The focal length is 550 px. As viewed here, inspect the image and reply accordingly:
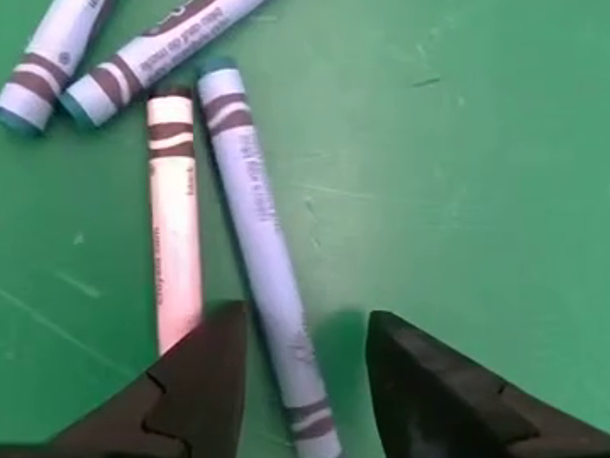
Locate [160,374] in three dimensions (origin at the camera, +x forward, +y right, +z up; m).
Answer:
(0.072, -0.020, -0.020)

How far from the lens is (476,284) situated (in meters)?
0.125

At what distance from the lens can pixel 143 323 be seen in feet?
0.344

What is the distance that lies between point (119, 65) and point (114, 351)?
2.13 inches

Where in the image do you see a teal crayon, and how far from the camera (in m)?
(268, 279), 0.105 m

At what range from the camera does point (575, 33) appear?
137 mm

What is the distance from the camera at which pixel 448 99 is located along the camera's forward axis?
0.126 meters

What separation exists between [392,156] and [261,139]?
0.095 feet

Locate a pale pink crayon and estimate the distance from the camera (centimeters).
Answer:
(171, 216), 10.2 centimeters

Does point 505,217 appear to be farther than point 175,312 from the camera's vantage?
Yes

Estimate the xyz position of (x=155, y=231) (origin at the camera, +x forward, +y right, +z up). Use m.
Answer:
(0.103, -0.029, -0.001)

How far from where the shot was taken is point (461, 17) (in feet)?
0.421

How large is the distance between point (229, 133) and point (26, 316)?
52mm

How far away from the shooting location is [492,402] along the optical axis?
7.3 cm

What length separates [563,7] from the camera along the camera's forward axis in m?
0.137

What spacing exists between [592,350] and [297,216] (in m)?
0.076

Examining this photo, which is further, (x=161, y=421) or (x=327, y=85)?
(x=327, y=85)

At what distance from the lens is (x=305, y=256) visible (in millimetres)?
115
